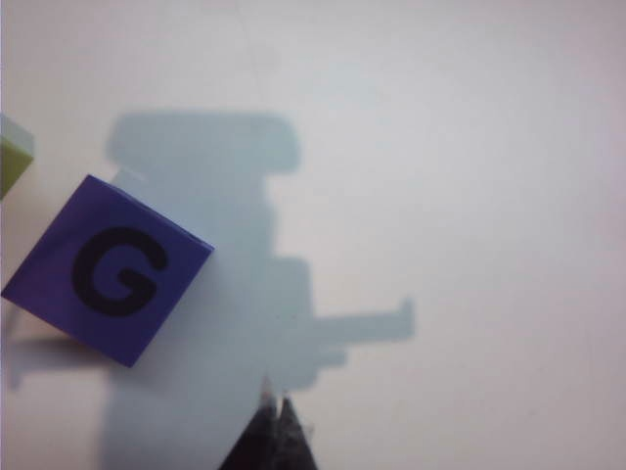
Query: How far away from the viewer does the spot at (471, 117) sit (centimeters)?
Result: ~24.6 centimeters
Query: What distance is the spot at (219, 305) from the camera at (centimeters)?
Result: ~21.5 centimeters
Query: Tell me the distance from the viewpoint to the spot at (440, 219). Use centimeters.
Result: ~24.1 centimeters
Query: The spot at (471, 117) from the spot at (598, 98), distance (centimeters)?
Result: ~8.4 centimeters
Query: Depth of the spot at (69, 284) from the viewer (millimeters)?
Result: ~156 millimeters
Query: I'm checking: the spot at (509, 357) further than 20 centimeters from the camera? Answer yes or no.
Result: yes
